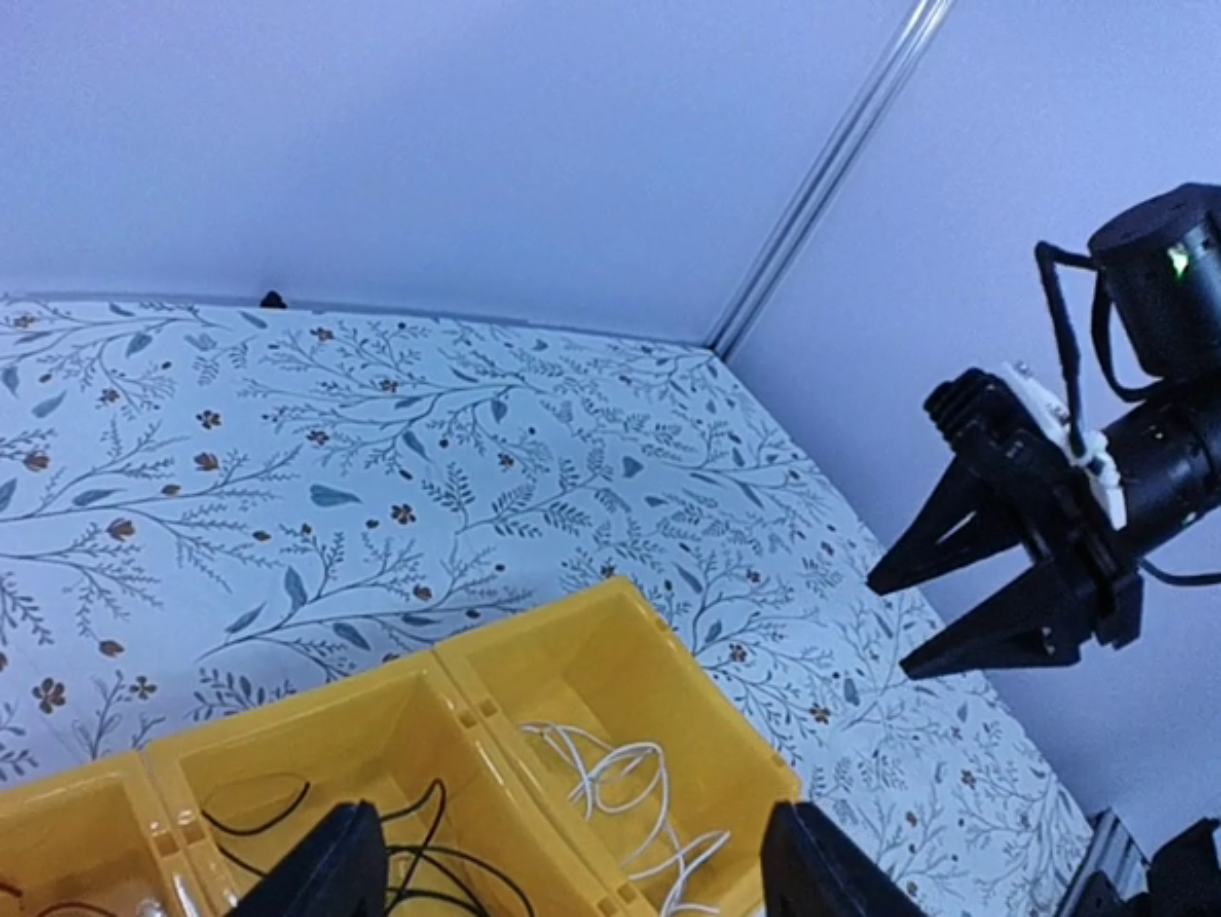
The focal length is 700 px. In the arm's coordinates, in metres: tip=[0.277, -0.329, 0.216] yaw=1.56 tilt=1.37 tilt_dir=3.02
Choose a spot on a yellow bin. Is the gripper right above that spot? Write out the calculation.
Yellow bin: pixel (590, 663)
Where the gripper would land: below the image
Gap right in the image ≈ 0.099 m
Gap up in the image ≈ 0.185 m
Image right, in the arm's axes = (cos(yaw), sin(yaw)) = (cos(1.56), sin(1.56)) = (0.011, 1.000)
Image up, in the arm's axes = (-sin(yaw), cos(yaw)) = (-1.000, 0.011)
Move = gap right · image right + gap up · image up = 0.099 · (0.011, 1.000) + 0.185 · (-1.000, 0.011) = (-0.184, 0.101) m
Goal = tip + move = (0.277, -0.329) + (-0.184, 0.101) = (0.093, -0.228) m
Length of the move = √((-0.184)² + 0.101²) = 0.210 m
Lined up (within 0.02 m)? 0.210 ≥ 0.02, so no
